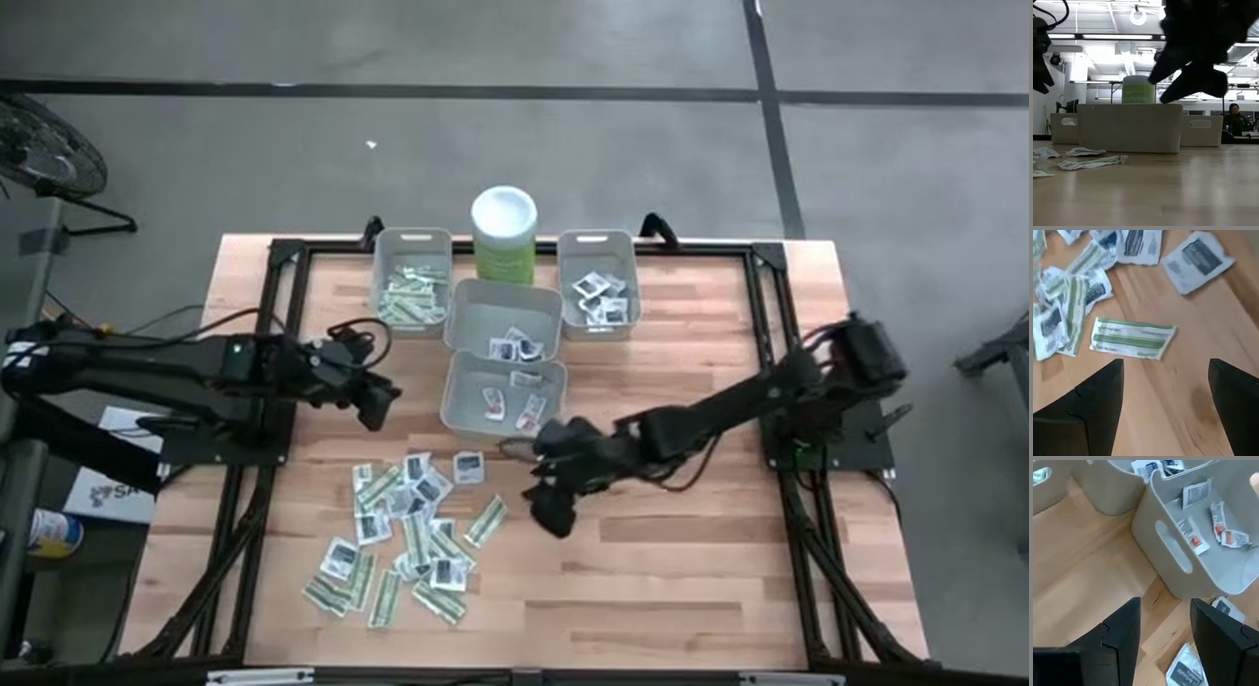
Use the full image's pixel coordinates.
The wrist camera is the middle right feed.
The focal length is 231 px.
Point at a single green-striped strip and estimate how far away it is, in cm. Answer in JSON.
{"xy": [1132, 341], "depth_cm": 21.6}
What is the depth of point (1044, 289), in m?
0.28
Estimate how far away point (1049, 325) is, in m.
0.26
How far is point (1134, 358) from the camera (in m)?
0.21
